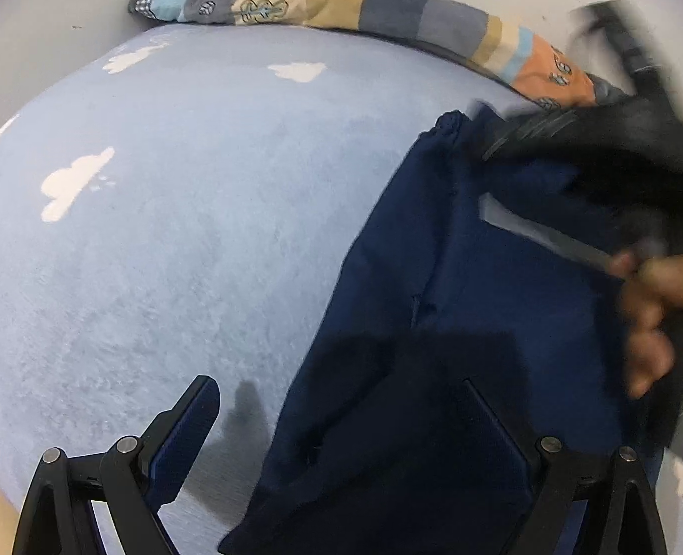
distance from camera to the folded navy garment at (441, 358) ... 15 cm.
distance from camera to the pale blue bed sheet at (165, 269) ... 17 cm.
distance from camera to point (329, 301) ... 17 cm.
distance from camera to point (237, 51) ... 39 cm.
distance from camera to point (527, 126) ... 12 cm.
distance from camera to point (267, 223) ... 20 cm.
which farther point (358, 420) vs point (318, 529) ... Point (358, 420).
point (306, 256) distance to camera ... 19 cm.
